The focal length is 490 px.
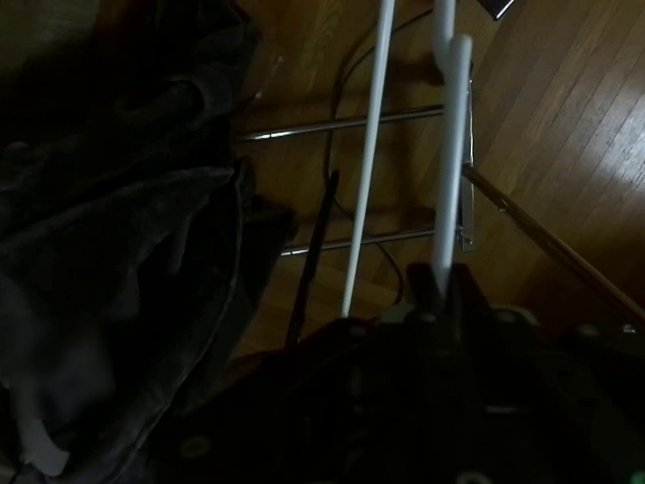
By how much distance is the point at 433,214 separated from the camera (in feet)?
3.81

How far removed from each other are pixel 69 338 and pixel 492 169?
95.5cm

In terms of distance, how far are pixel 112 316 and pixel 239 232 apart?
1.083ft

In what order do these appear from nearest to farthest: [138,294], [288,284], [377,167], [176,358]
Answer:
[176,358]
[138,294]
[377,167]
[288,284]

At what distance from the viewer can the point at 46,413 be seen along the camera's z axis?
0.45 m

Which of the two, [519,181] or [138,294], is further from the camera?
[519,181]

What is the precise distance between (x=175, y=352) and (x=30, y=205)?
0.28 m

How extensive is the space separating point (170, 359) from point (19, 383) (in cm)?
21.7

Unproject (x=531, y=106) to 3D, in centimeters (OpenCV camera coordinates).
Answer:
(46.3, -30.1, 107.5)

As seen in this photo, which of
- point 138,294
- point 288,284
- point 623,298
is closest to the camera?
point 623,298

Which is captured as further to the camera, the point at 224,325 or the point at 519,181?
the point at 519,181

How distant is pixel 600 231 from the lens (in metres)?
1.20

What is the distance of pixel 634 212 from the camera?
46.36 inches

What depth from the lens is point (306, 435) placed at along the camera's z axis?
102mm

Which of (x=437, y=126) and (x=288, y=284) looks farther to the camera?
(x=288, y=284)

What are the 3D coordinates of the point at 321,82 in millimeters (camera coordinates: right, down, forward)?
(-1, -339, 1049)

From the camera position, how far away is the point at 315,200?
1.14 meters

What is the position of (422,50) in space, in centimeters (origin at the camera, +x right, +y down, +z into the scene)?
(21.1, -40.2, 102.9)

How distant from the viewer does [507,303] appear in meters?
1.25

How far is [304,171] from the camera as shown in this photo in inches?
43.77

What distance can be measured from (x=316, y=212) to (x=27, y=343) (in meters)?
0.78

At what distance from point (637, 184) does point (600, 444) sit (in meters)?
1.30

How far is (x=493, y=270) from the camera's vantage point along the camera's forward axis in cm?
122.0
